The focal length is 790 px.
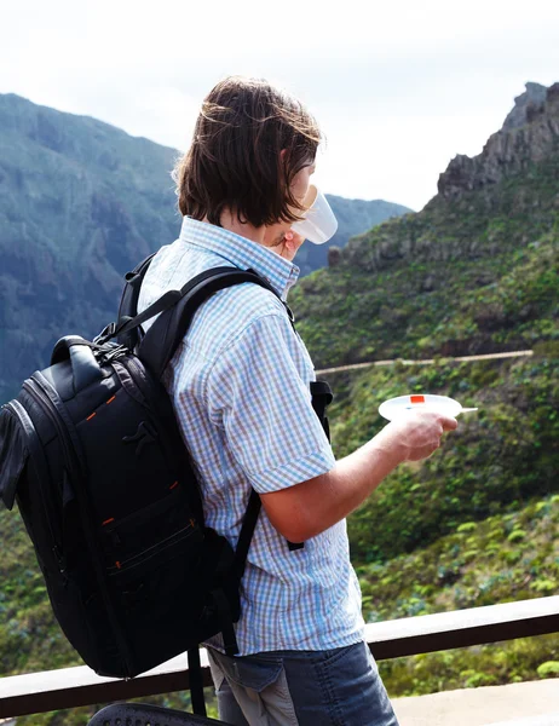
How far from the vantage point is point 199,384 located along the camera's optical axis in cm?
104

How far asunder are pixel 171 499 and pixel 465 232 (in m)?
26.2

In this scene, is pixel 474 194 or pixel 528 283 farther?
pixel 474 194

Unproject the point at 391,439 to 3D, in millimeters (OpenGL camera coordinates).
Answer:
(167, -115, -1174)

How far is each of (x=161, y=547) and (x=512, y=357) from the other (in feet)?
53.0

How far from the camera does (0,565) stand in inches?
617

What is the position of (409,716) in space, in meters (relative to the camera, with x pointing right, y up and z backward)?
(0.38, -1.04, -2.32)

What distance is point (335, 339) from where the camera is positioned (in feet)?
76.8

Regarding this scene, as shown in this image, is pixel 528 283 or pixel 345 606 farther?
pixel 528 283

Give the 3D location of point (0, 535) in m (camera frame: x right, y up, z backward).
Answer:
(-6.34, -3.92, -17.86)

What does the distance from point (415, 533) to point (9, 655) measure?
243 inches

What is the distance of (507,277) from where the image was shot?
2130cm

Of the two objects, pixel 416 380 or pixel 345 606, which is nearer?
pixel 345 606

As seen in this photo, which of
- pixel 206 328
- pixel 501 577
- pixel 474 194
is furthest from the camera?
pixel 474 194

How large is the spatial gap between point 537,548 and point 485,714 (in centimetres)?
704

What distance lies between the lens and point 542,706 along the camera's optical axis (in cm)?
236

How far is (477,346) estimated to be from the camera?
60.8 ft

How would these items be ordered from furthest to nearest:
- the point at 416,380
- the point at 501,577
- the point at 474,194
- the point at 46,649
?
the point at 474,194
the point at 416,380
the point at 46,649
the point at 501,577

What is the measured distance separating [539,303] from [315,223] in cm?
1836

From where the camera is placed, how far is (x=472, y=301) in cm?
2119

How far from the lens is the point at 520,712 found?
2.35 m

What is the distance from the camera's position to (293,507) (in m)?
1.03

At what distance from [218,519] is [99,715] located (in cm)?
38
